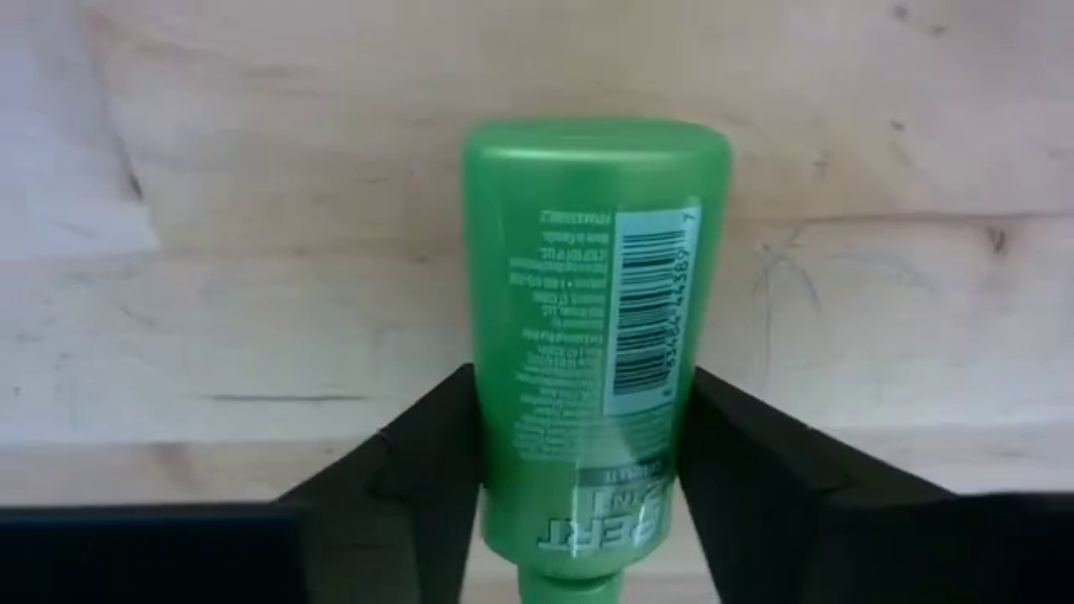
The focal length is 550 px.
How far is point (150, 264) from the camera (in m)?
0.106
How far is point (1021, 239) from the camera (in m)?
0.093
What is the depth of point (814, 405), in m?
0.111
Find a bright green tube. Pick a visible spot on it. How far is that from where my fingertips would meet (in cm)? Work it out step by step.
Where the fingertips would meet: at (586, 393), depth ≈ 10.9 cm
Bright green tube: at (594, 193), depth ≈ 6.9 cm
Forward = object depth - fingertip depth = 6.9 - 10.9 = -4.0 cm
Right of the fingertips ≈ -0.3 cm
Down from the fingertips ≈ -3.2 cm
Total distance = sqrt(forward^2 + right^2 + down^2) = sqrt((-4.0)^2 + (-0.3)^2 + (-3.2)^2) = 5.1 cm
